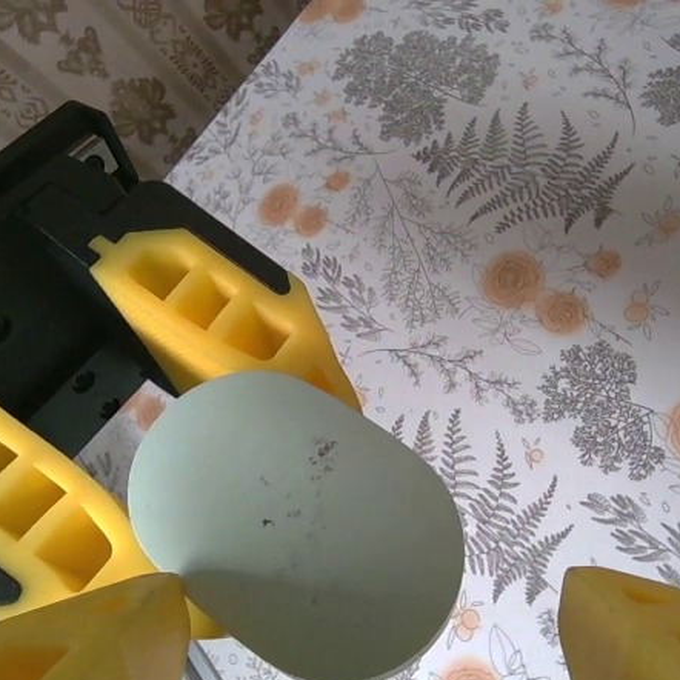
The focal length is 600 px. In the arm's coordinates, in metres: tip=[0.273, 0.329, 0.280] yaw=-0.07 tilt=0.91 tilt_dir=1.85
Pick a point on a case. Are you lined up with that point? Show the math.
Case: at (293, 525)
Where the gripper would land, going straight down: (375, 597)
Error right in the picture ≈ -0.009 m
Error up in the picture ≈ 0.010 m
Picture right, in the arm's axes = (cos(yaw), sin(yaw)) = (cos(-0.07), sin(-0.07)) = (0.998, -0.070)
Picture up, in the arm's axes = (-sin(yaw), cos(yaw)) = (0.070, 0.998)
Move = error right × picture right + error up × picture up = -0.009 × (0.998, -0.070) + 0.010 × (0.070, 0.998) = (-0.008, 0.011) m
Goal = tip + move = (0.273, 0.329) + (-0.008, 0.011) = (0.265, 0.340) m
Distance to move = √((-0.008)² + 0.011²) = 0.014 m
Lined up (within 0.02 m)? 0.014 < 0.02, so yes
